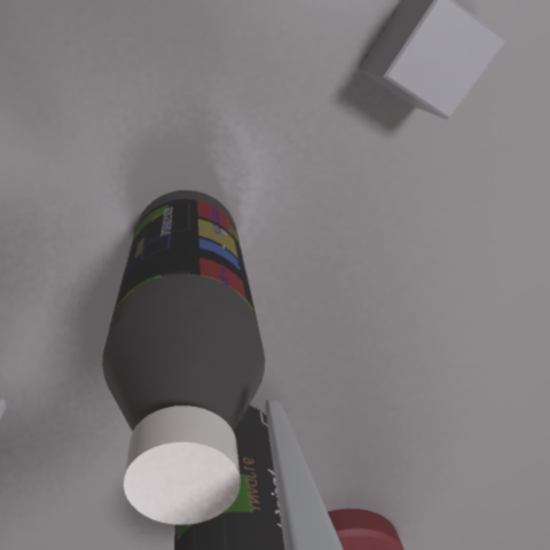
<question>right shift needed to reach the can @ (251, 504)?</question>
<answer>Yes</answer>
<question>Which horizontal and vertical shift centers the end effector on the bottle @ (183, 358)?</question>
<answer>1.3 centimeters right and 0.9 centimeters up</answer>
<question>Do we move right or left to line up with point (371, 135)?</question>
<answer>Right</answer>
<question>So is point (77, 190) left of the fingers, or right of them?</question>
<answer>Left</answer>
